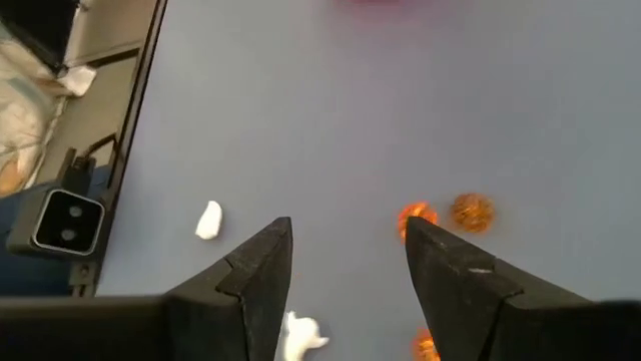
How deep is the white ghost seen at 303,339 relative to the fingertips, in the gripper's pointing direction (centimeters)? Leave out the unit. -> 4.7
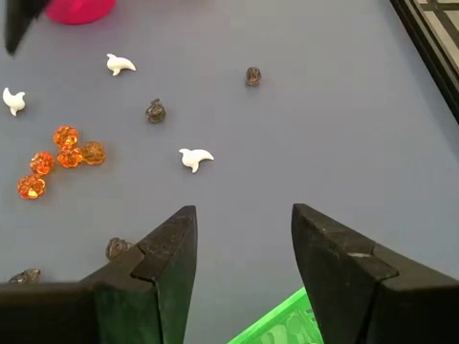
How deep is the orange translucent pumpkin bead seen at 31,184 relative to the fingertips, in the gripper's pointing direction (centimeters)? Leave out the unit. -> 16.9
